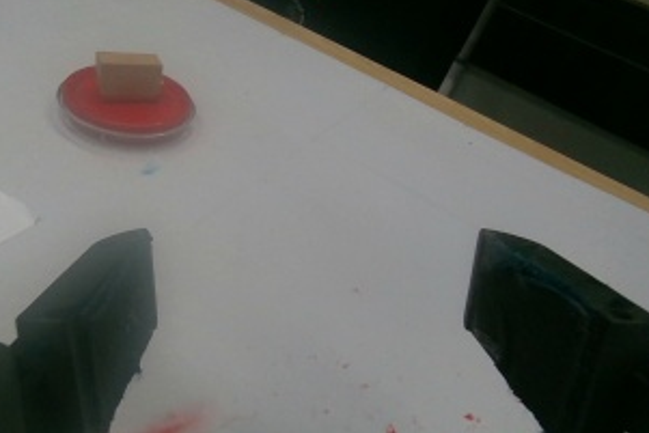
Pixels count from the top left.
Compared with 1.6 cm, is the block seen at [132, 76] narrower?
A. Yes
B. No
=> B
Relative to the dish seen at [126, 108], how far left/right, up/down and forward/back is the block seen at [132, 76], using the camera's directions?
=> Right: 0.5 cm, up: 1.7 cm, back: 0.5 cm
